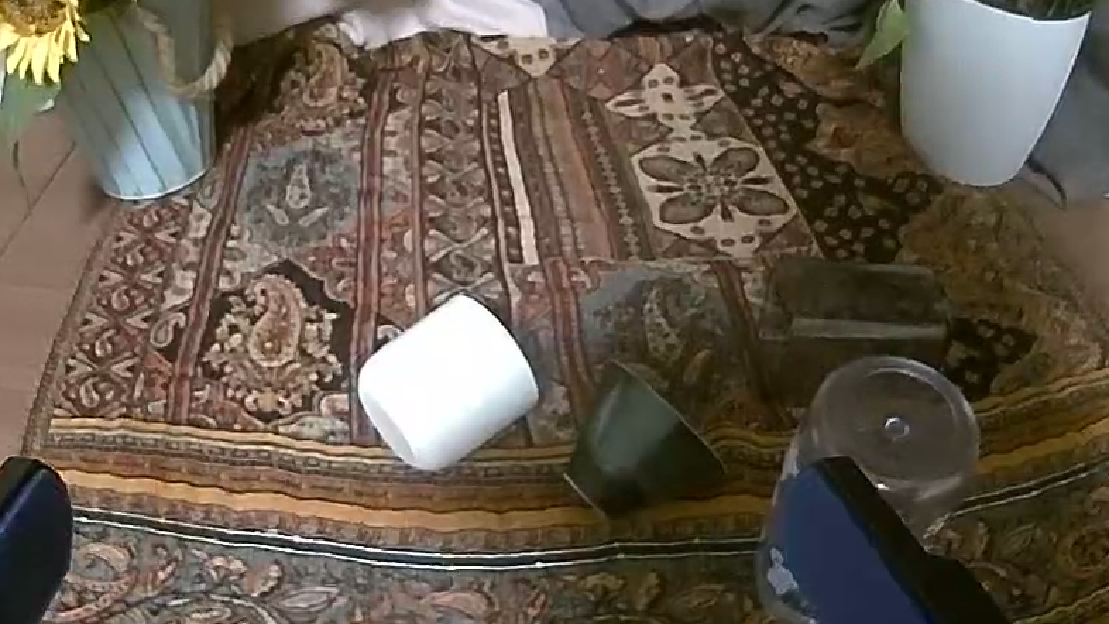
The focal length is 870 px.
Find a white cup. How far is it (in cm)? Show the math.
Position in the image: (449, 383)
Endpoints: (379, 432), (513, 338)
Size in the image = sqrt((513 - 379)^2 + (432 - 338)^2) = 164 px
True size ≈ 7.4 cm
Depth = focal length * true size / size in the image = 870 * 7.4 / 164 = 39.3 cm
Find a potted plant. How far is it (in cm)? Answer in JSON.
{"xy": [989, 7], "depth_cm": 45.1}
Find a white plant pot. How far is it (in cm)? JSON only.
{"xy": [982, 78], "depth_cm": 48.7}
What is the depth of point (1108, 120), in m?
0.486
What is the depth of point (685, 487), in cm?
35.6
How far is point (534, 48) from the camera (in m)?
0.675
